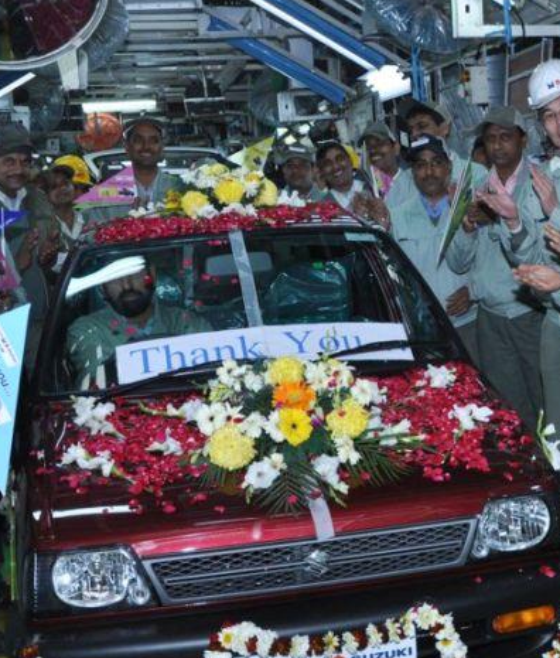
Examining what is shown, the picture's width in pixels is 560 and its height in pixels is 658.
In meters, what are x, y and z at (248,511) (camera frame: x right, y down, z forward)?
(-0.10, 0.55, 3.06)

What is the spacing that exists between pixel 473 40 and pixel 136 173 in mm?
3053

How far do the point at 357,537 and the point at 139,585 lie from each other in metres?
0.67

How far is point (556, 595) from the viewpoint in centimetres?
318

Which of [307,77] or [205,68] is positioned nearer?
[307,77]

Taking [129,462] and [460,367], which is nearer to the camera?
[129,462]

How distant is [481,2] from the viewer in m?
7.62

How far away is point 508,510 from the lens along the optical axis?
3219 millimetres

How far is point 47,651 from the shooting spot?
2894 millimetres

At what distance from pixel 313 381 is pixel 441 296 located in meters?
2.64

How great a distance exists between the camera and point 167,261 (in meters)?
4.37

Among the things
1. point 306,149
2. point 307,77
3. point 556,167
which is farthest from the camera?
point 307,77

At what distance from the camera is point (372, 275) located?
14.8ft

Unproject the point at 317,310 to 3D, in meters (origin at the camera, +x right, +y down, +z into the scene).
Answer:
(0.16, -0.08, 4.35)

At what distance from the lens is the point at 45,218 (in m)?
7.33

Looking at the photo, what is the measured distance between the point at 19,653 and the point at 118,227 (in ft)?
7.89

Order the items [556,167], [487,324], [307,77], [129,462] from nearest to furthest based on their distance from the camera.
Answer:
[129,462] < [556,167] < [487,324] < [307,77]

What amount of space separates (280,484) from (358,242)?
1.70 meters

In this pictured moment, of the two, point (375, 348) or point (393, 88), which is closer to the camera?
point (375, 348)

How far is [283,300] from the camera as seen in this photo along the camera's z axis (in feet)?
14.1

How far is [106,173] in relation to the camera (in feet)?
34.7

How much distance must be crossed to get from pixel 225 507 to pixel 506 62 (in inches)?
218

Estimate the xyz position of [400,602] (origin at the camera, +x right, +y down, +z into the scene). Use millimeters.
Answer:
(363, 819, 3024)
